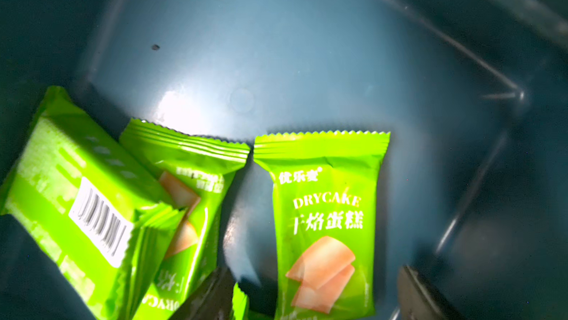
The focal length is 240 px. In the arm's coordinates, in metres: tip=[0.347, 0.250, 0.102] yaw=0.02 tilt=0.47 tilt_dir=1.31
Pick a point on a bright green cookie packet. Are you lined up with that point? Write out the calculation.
Bright green cookie packet: pixel (195, 165)
Spot straight below the gripper: (316, 265)
Offset right in the image ≈ -0.052 m
Offset up in the image ≈ 0.042 m
Image right, in the arm's axes = (cos(yaw), sin(yaw)) = (cos(0.02), sin(0.02)) = (1.000, 0.020)
Image up, in the arm's axes = (-sin(yaw), cos(yaw)) = (-0.020, 1.000)
Move = offset right × image right + offset up × image up = -0.052 × (1.000, 0.020) + 0.042 × (-0.020, 1.000) = (-0.053, 0.041) m
Goal = tip + move = (0.347, 0.250) + (-0.053, 0.041) = (0.294, 0.291) m
Distance to move = √((-0.053)² + 0.041²) = 0.067 m
Lined up (within 0.02 m)? 0.067 ≥ 0.02, so no
